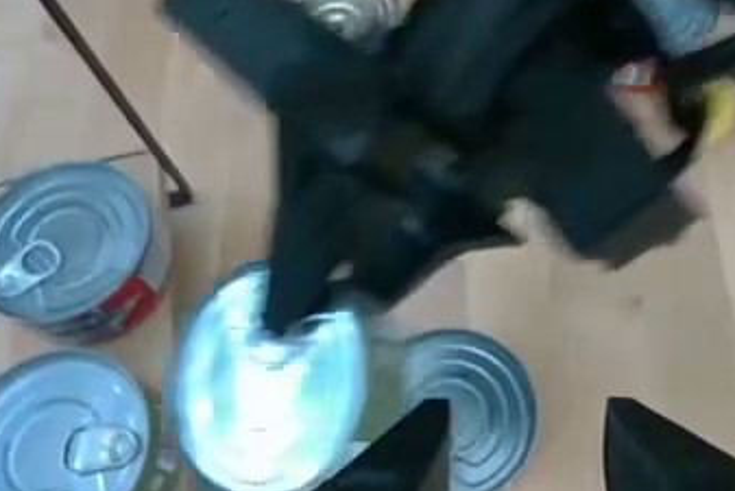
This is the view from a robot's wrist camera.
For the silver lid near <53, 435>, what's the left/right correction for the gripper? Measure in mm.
Left: 180 mm
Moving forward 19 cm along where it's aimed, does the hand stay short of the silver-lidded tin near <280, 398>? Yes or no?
No
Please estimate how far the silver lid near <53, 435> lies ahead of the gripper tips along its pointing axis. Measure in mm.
156 mm
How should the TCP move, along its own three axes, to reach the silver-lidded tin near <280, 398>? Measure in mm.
Left: 71 mm; down: 52 mm; forward: 113 mm
